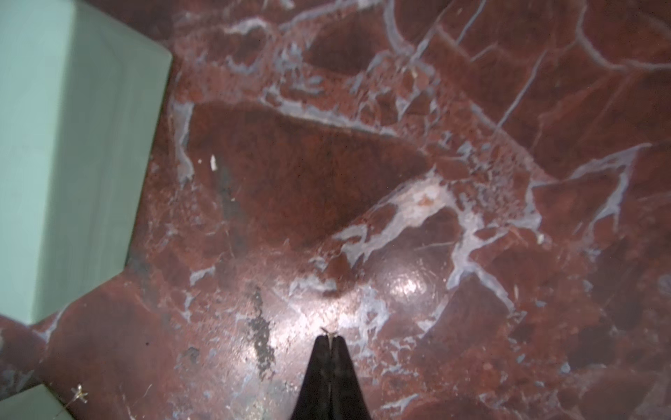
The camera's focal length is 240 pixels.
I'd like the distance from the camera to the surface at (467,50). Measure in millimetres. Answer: 86 mm
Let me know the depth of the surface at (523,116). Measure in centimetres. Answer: 9.1 cm
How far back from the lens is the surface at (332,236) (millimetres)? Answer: 105 mm
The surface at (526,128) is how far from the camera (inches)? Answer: 3.6 in
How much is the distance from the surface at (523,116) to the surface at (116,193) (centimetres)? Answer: 15.7 cm
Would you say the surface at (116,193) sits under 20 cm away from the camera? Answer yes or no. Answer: yes
